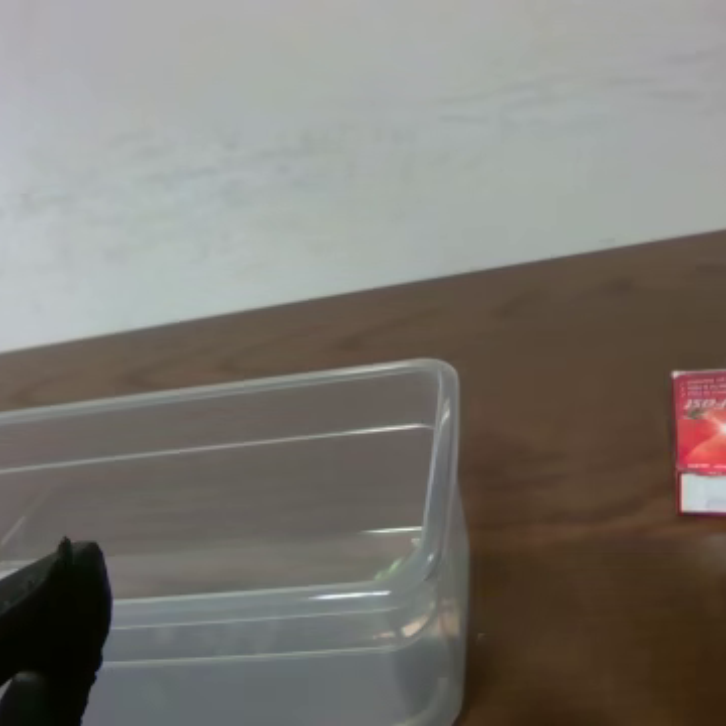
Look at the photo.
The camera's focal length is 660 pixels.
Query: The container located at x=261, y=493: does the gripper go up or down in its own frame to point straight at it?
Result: Down
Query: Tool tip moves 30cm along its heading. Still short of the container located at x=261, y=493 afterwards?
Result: Nope
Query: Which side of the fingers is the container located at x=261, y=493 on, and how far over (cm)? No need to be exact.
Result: Left by 9cm
